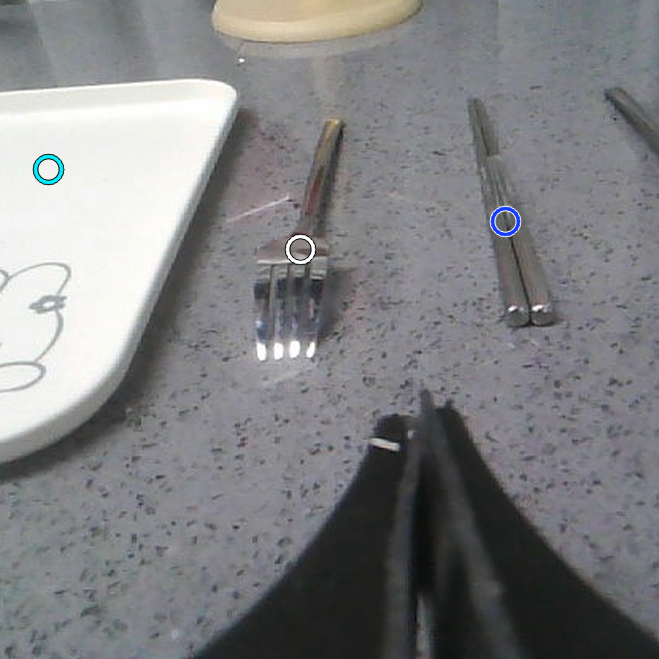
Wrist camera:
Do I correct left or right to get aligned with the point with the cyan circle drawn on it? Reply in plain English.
To bring the tool in line with the point with the cyan circle drawn on it, nudge it left.
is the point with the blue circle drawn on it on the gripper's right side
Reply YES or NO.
YES
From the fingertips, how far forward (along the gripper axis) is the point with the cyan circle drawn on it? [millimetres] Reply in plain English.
In the pointing direction, the distance still to close between the jaws and the point with the cyan circle drawn on it is 253mm.
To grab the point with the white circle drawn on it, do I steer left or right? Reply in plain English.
From the hand's current position, the point with the white circle drawn on it is to the left.
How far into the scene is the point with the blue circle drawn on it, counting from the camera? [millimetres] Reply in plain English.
From the look of it, the point with the blue circle drawn on it is 290mm from the camera.
